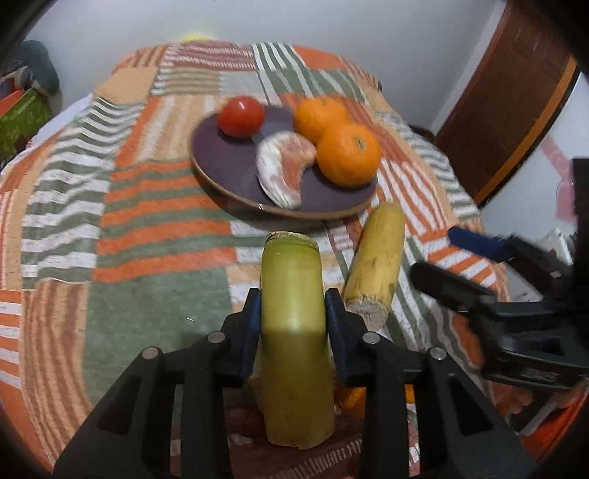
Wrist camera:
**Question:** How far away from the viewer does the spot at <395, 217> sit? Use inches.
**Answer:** 7.0

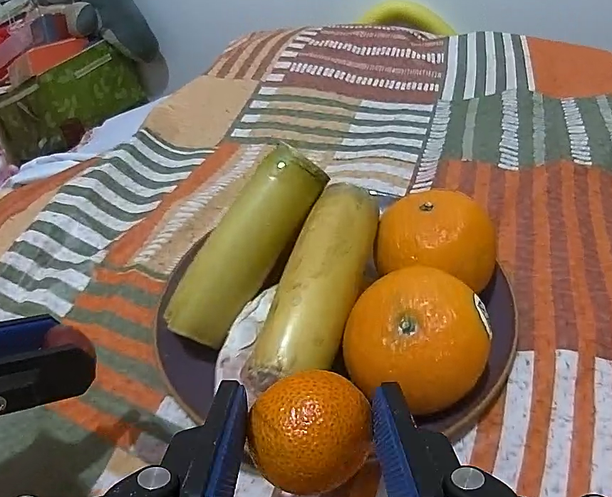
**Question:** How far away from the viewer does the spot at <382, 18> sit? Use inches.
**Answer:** 45.1

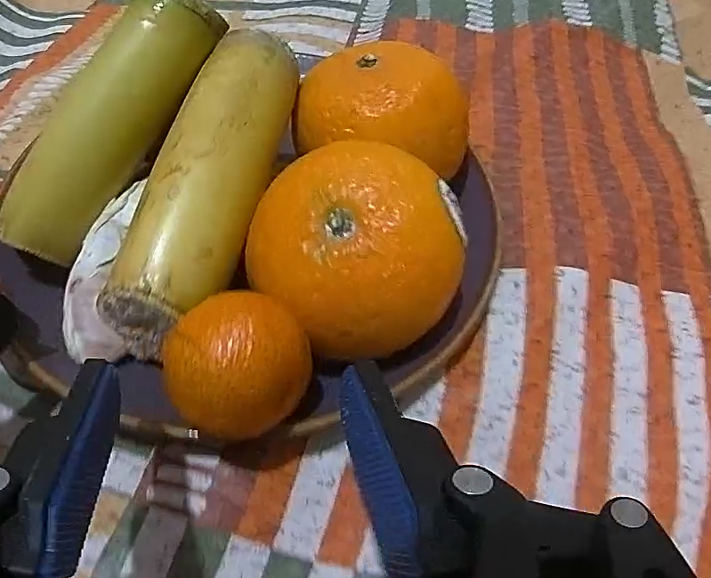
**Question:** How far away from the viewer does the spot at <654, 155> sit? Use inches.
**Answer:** 9.2

